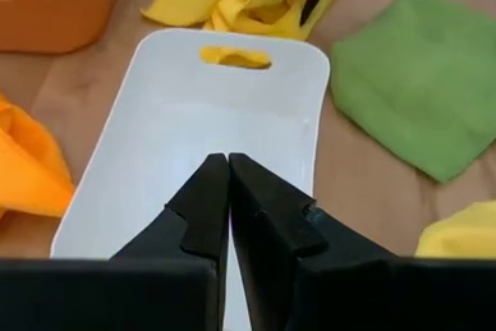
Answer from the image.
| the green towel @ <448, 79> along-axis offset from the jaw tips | 232 mm. |
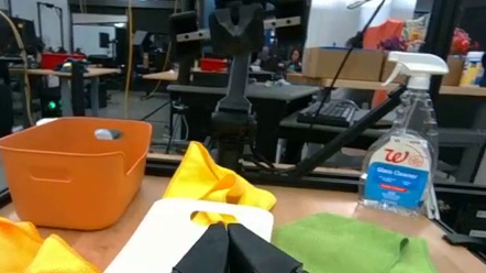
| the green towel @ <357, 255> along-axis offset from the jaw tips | 296 mm. |
